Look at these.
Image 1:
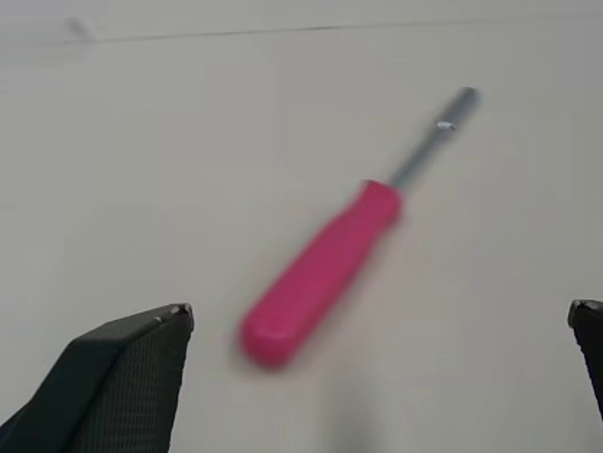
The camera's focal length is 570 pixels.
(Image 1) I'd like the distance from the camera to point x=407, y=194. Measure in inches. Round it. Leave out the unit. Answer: 9
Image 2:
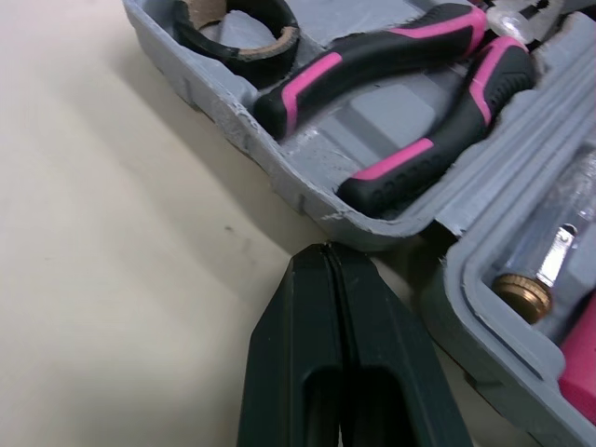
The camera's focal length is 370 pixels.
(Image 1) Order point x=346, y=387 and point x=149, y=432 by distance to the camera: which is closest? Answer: point x=149, y=432
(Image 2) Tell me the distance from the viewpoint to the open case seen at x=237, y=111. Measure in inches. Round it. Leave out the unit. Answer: 4
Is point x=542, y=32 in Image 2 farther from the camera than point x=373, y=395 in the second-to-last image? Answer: no
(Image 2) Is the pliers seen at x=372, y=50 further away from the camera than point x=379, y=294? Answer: yes
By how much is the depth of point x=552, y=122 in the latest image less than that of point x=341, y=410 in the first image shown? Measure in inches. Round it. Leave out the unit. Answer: 3
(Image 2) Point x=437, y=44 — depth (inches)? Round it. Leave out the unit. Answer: 5
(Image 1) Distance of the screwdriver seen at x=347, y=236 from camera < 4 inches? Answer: no
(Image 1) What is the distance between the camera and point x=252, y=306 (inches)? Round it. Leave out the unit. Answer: 8
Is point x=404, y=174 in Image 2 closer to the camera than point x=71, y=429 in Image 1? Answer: no
